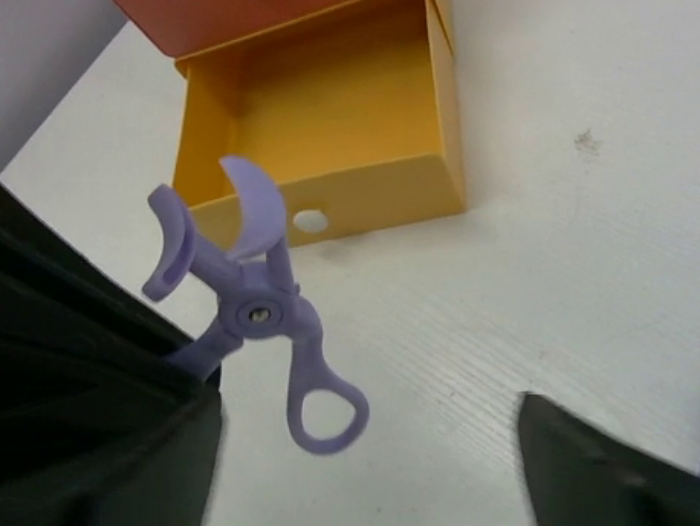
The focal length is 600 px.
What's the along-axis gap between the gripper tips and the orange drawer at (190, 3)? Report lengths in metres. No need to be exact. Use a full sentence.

Only counting the approach direction, the orange drawer at (190, 3) is forward of the fingertip plane by 0.31 m.

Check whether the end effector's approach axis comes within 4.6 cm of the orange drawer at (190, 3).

no

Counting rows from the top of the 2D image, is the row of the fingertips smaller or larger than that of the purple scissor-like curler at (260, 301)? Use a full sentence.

The row number is larger for the fingertips.

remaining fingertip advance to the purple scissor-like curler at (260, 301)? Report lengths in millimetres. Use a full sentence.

Along where the gripper points, the separation between its tips and the purple scissor-like curler at (260, 301) is 10 mm.

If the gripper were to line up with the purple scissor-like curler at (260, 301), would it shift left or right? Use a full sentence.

Horizontally, the purple scissor-like curler at (260, 301) is offset from the gripper to the left.

